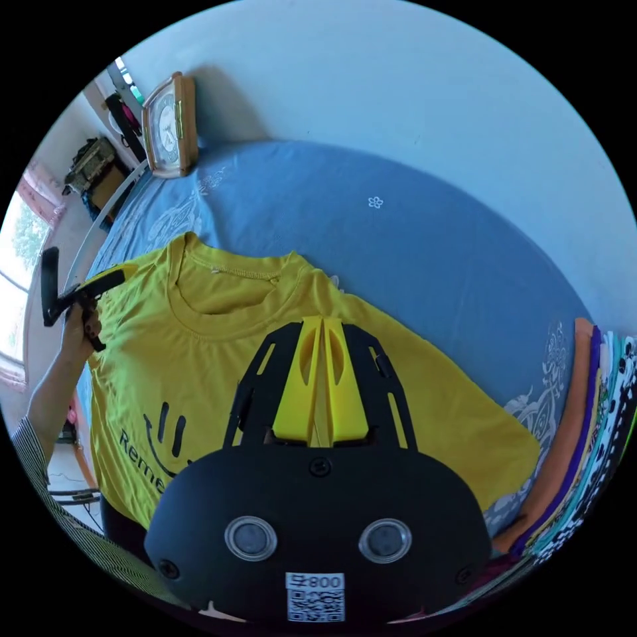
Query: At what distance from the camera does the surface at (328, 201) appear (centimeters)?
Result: approximately 32.1 centimeters
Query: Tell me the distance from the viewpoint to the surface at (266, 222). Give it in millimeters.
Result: approximately 330 millimeters
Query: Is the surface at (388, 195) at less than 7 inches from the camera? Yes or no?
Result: no
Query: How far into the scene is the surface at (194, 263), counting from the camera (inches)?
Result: approximately 13.1 inches
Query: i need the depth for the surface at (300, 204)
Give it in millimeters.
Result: approximately 329 millimeters
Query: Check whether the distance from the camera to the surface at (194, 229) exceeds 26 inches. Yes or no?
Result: no
